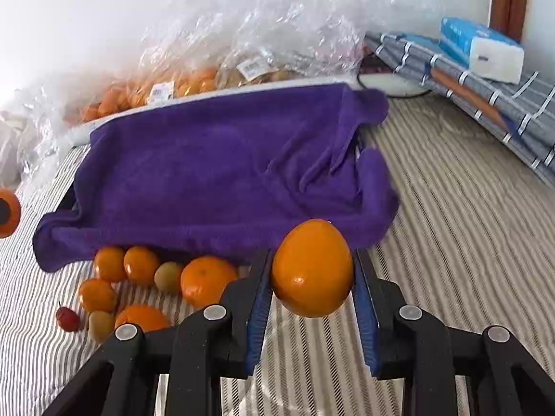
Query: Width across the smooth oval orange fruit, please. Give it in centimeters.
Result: 2.9 cm
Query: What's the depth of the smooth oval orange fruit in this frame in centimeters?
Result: 9.8 cm
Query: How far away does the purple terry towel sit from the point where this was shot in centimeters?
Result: 30.0 cm
